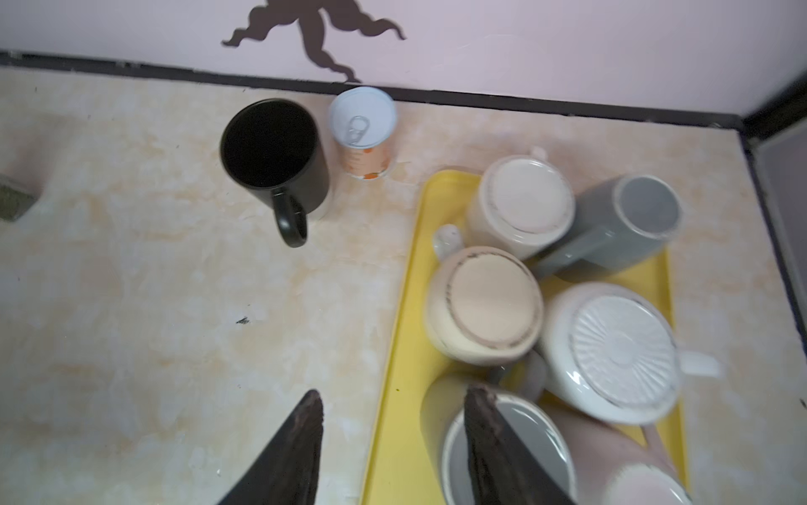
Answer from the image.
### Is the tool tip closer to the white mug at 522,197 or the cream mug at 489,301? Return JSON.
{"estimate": "cream mug"}

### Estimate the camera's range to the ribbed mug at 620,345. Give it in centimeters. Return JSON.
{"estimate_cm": 20.2}

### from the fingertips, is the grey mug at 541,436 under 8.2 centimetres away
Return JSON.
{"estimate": false}

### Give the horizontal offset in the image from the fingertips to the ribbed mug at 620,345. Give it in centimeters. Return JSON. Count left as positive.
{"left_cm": -16.5}

